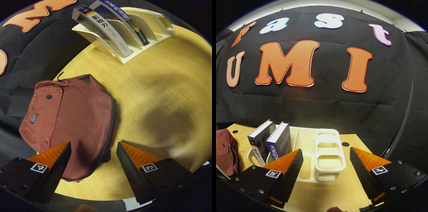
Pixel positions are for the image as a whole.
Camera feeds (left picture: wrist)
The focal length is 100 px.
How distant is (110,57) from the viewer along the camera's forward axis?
31.0cm

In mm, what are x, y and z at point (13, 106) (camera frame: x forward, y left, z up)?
(474, 720, -2)

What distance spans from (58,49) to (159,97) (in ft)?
1.914

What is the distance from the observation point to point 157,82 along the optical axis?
0.612 ft

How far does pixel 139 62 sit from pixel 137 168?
27.2 cm

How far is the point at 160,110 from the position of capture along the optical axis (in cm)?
16.3

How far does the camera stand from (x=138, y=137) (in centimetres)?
16.3

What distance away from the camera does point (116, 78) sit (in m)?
0.252

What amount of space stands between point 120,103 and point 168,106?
10.9 centimetres

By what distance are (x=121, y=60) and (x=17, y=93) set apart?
2.536 ft

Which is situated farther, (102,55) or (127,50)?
(102,55)

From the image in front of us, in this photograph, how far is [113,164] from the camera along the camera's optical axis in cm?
15.7

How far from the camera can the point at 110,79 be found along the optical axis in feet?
0.865

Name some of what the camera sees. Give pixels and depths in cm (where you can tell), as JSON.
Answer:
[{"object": "light wooden table", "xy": [169, 97], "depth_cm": 16.1}, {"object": "cream bookshelf", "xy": [145, 24]}]

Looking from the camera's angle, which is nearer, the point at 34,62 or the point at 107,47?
the point at 107,47

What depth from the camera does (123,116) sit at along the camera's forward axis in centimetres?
19.8

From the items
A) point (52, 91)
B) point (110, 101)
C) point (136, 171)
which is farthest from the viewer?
point (52, 91)

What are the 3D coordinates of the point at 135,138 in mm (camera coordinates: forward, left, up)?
(164, -58, -70)
